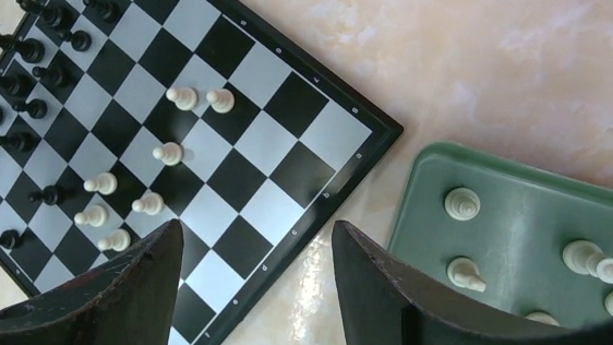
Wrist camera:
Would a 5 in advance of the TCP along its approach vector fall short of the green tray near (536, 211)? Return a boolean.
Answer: false
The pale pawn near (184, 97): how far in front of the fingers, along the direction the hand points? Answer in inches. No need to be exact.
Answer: The forward offset of the pale pawn near (184, 97) from the gripper's fingertips along the gripper's pointing direction is 6 in.
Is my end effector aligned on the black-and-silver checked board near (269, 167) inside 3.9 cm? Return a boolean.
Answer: false
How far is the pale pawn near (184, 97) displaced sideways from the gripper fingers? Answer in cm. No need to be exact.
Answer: The arm's lateral step to align the jaws with the pale pawn near (184, 97) is 5 cm left.
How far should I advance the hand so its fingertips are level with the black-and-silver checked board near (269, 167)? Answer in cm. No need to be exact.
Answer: For the fingertips to be even with the black-and-silver checked board near (269, 167), the arm must advance 10 cm.
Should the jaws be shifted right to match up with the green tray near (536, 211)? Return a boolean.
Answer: true
